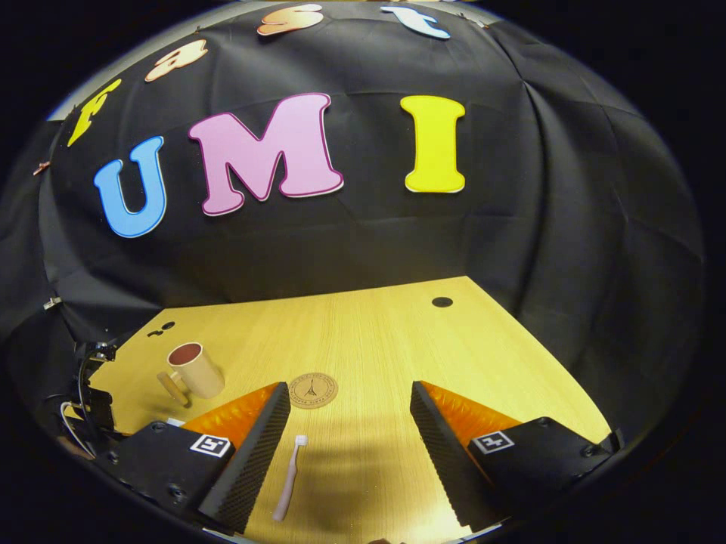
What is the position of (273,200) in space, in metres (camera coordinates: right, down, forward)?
(-0.211, -0.198, 0.535)

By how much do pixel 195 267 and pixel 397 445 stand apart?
2.348 ft

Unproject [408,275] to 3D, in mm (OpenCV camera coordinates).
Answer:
(138, 11, 720)

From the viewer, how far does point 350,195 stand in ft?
1.86

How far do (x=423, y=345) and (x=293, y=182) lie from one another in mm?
498

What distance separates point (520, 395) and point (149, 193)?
3.191 ft

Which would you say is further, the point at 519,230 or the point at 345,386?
the point at 519,230

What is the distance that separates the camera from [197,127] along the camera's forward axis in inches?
15.17

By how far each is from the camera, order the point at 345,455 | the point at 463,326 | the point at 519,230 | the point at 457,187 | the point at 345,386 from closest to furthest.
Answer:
the point at 345,455
the point at 345,386
the point at 463,326
the point at 457,187
the point at 519,230

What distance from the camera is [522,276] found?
690 millimetres

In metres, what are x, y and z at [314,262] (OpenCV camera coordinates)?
(-0.133, -0.030, 0.657)

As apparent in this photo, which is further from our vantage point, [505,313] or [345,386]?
[505,313]

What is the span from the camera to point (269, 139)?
1.477 ft

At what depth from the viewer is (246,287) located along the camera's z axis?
68.2cm

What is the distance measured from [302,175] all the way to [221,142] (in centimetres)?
23.0

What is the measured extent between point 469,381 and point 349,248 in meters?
0.47

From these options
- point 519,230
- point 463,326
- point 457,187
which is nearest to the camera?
point 463,326

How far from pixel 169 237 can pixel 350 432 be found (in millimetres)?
696

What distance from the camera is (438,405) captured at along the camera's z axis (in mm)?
109

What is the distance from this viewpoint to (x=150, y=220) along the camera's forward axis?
47.1 cm

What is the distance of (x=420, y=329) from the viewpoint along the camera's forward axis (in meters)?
0.51

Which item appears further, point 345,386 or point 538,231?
point 538,231

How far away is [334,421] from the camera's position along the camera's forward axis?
0.969ft
